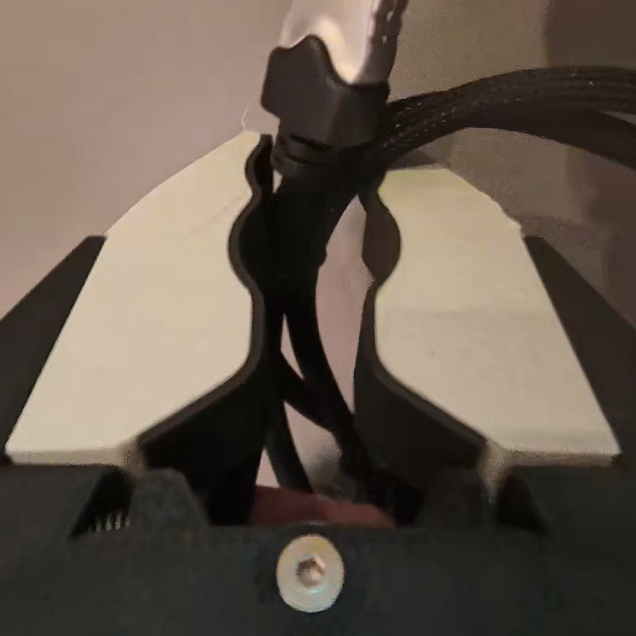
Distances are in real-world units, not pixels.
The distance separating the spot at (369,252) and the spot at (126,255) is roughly four centimetres.
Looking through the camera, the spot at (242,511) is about fourteen centimetres away.
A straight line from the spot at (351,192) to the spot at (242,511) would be seven centimetres long.
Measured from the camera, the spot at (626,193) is sixteen centimetres away.
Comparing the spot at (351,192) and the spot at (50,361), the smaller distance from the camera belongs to the spot at (50,361).
